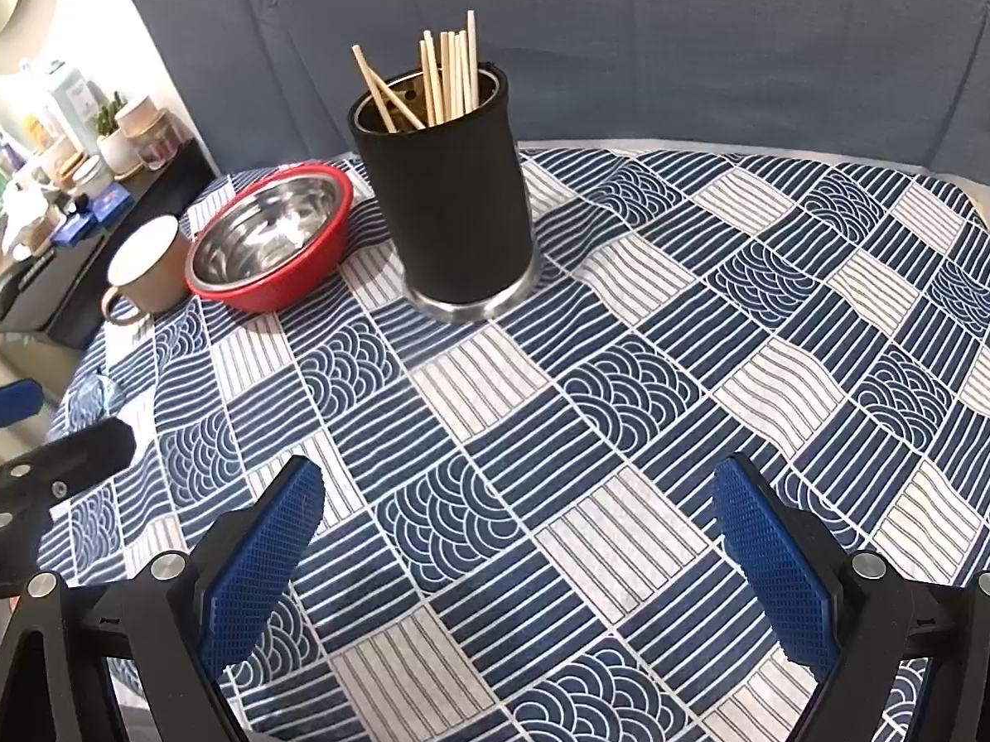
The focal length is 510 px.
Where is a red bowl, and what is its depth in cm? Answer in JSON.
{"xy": [224, 249], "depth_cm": 45.3}
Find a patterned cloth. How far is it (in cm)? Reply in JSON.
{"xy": [514, 623], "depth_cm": 25.0}
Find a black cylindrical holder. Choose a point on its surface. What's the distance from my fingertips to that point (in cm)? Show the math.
Where the fingertips would meet: pixel (515, 461), depth ≈ 12.9 cm
Black cylindrical holder: pixel (451, 189), depth ≈ 31.1 cm
Forward = object depth - fingertip depth = 31.1 - 12.9 = 18.2 cm
Right of the fingertips ≈ -3.9 cm
Down from the fingertips ≈ -11.9 cm
Distance = sqrt(forward^2 + right^2 + down^2) = sqrt(18.2^2 + (-3.9)^2 + (-11.9)^2) = 22.1 cm
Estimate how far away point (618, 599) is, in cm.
25.0
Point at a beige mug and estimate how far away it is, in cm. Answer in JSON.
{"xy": [147, 272], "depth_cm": 41.5}
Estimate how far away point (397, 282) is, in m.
0.435
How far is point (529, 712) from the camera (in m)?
0.215
